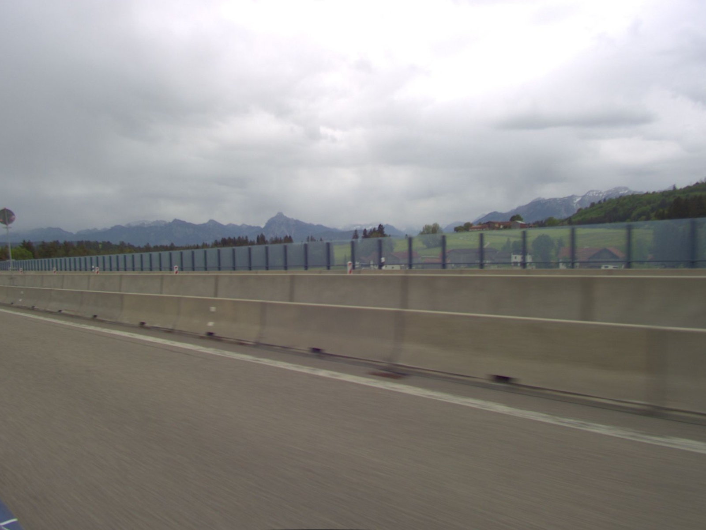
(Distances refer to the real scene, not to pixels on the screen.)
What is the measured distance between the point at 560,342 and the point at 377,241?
20630 millimetres

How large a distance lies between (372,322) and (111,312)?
906cm

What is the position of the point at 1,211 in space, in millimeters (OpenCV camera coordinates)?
(-17015, -2526, 20184)

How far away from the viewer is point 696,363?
4.47 meters

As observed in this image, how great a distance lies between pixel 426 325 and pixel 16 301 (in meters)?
19.7

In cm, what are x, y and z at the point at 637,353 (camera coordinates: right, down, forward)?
(292, 89, 476)

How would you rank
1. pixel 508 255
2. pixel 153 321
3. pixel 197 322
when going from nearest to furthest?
pixel 197 322, pixel 153 321, pixel 508 255

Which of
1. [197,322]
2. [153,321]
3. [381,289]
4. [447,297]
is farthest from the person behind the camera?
[153,321]

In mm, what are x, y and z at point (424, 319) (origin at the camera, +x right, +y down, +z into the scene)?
(981, 730, 6190)

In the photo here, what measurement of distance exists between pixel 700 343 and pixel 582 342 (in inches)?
39.2

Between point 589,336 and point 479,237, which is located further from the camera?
point 479,237

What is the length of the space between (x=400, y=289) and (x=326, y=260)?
65.7ft

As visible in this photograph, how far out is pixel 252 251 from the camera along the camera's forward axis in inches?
1284

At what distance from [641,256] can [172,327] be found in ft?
58.3

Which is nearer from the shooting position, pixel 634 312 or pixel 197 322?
pixel 634 312

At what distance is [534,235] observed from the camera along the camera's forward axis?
20741 mm

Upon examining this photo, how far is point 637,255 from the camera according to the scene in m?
18.4

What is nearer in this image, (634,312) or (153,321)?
(634,312)

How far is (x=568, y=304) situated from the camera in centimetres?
668

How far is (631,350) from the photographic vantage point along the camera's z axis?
4.77 meters

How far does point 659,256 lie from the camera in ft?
58.8

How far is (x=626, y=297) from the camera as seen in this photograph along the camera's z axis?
6264 mm

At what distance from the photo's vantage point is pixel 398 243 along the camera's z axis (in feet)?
82.2
